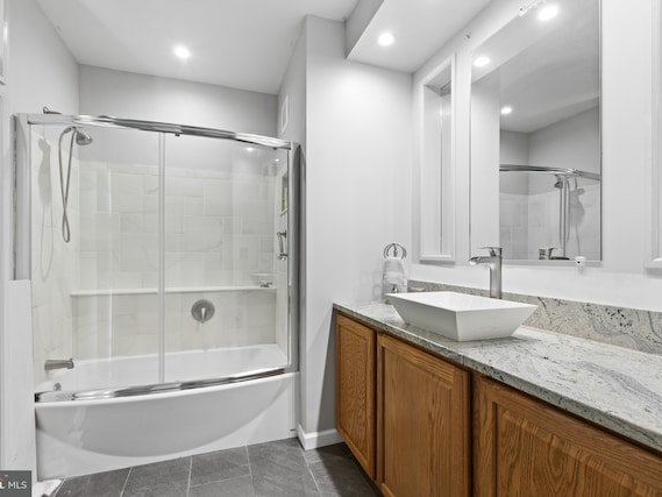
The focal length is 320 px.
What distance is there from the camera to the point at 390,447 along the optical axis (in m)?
1.36

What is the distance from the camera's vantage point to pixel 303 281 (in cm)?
202

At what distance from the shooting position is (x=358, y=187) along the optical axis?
6.80 ft

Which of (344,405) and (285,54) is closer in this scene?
(344,405)

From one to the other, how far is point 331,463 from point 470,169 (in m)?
1.78

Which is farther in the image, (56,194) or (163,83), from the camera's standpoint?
(163,83)

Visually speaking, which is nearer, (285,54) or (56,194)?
(56,194)

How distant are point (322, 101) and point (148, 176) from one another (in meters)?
1.15

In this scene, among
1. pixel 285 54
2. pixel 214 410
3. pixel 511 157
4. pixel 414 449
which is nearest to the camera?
pixel 414 449

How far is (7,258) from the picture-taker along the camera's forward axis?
1.45 m

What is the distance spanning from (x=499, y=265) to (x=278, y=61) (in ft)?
7.12

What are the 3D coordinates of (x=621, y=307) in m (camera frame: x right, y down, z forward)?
(0.96, 0.20, 1.10)

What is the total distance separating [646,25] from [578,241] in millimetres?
717

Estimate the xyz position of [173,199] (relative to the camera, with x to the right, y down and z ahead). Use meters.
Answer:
(-0.97, -0.30, 1.99)

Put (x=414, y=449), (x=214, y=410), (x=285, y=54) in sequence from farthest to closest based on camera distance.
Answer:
1. (x=285, y=54)
2. (x=214, y=410)
3. (x=414, y=449)

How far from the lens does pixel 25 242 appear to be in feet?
5.18

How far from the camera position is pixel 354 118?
81.2 inches

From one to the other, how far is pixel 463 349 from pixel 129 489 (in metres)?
1.73

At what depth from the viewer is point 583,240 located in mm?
1254

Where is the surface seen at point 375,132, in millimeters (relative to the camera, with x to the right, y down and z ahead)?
(285, -759, 2125)

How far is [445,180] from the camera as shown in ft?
6.58

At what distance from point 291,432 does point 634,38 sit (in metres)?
2.40

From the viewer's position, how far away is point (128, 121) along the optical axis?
1787mm
